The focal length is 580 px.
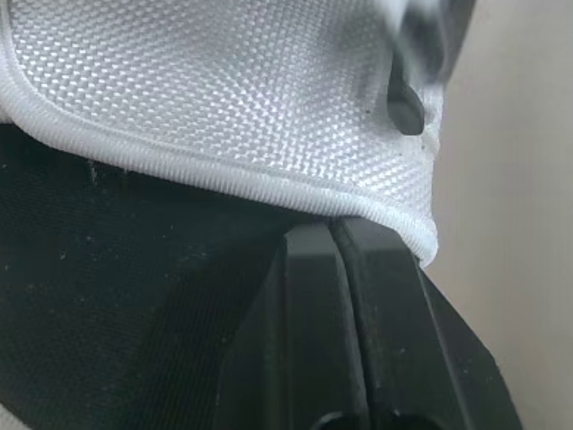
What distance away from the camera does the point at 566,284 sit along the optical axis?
0.440 feet

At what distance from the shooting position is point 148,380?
8.7cm

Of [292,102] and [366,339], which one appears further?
[292,102]

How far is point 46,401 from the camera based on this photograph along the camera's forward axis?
8.6 cm

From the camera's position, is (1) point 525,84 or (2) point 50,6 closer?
(2) point 50,6

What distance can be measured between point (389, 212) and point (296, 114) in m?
0.022

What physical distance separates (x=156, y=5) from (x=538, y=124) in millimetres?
122

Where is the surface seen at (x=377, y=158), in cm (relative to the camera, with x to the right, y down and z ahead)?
(1.6, -1.0, 9.9)

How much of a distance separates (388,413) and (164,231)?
2.07 inches

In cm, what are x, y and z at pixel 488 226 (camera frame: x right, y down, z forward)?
(4.9, 0.3, 14.1)

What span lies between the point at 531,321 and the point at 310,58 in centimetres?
7.6

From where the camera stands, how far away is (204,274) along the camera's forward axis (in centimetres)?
9.3

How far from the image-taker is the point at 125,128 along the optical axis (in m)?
0.084

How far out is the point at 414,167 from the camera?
0.346 ft

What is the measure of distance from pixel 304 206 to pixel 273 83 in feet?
0.068

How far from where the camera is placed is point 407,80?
0.105 meters

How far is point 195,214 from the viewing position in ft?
0.319

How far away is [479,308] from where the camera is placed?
0.414 ft

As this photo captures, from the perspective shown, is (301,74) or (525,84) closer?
(301,74)

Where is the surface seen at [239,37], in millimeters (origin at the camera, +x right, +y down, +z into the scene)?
(-8, -29, 93)

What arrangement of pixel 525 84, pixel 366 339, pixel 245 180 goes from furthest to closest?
pixel 525 84, pixel 245 180, pixel 366 339

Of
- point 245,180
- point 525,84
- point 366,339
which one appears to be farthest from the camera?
point 525,84
